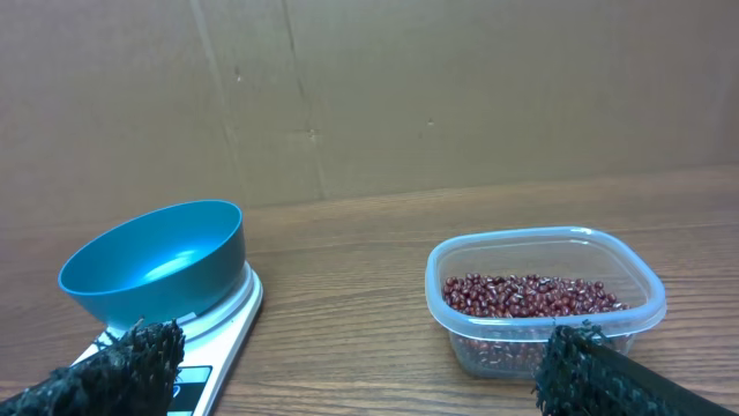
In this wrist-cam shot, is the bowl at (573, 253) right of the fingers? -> Yes.
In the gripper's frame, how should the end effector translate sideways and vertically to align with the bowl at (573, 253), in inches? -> Right by 7.0 in / down by 4.0 in.
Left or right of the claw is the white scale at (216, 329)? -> Left.
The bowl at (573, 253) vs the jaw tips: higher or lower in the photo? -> Higher.
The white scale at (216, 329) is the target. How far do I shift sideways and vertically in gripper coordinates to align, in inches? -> Left by 5.6 in / down by 7.1 in.
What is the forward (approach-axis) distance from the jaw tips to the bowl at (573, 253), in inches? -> Roughly 8.2 in.
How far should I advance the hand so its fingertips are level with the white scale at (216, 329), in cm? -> Roughly 19.8 cm.
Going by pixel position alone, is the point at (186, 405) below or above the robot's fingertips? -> Below.
